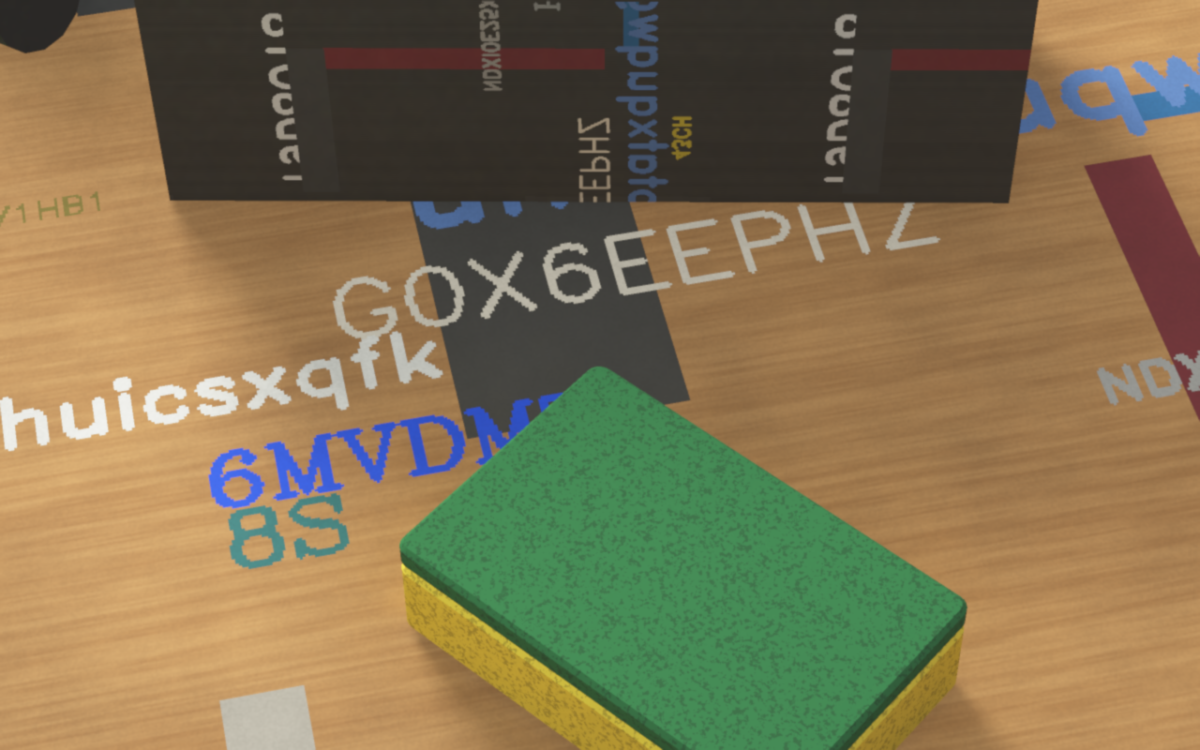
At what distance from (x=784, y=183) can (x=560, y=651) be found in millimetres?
151

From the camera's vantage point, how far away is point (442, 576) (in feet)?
1.82

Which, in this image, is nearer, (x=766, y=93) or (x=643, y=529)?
(x=643, y=529)

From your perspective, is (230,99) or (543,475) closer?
(543,475)

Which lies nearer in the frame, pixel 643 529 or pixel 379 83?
pixel 643 529

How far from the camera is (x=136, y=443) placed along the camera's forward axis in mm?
613

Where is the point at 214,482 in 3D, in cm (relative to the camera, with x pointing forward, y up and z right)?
(60.6, -2.3, -8.1)

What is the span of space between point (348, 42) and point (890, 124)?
0.396 ft

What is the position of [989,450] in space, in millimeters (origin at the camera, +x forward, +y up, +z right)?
(609, -16, 83)

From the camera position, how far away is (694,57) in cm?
62.1

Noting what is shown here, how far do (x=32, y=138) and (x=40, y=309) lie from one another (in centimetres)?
5.4

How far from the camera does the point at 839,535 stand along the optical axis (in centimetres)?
56.1

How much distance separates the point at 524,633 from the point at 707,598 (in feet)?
0.12

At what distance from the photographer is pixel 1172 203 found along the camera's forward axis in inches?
25.79

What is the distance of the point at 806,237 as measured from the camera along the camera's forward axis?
0.65 m

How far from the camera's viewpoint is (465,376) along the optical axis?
0.62 meters

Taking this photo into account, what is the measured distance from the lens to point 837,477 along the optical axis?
0.60 meters

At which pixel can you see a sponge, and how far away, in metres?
(674, 592), 0.553 metres
